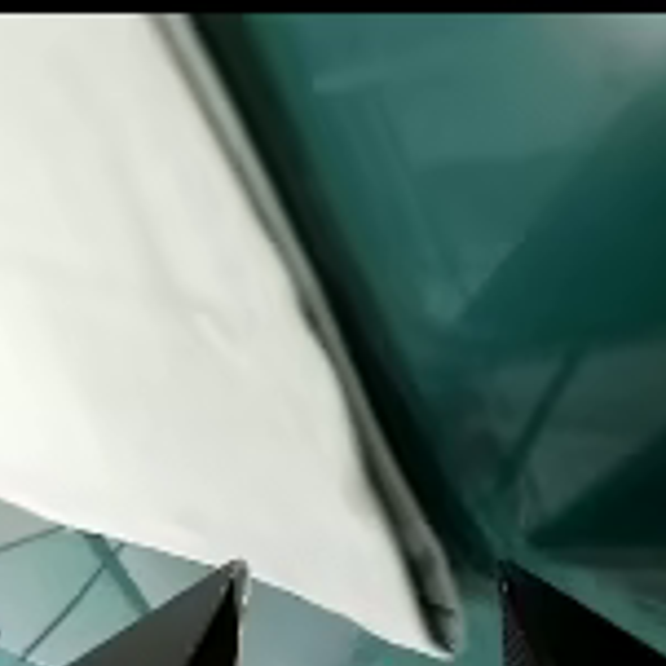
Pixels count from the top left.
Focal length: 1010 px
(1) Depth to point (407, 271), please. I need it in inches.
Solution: 6.5 inches
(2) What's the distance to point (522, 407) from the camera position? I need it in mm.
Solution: 167 millimetres
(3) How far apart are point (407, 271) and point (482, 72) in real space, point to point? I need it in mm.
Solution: 36 millimetres
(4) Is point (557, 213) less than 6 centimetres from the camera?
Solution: No
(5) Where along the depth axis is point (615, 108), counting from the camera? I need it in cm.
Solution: 13.3 centimetres
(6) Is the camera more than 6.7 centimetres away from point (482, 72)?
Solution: Yes
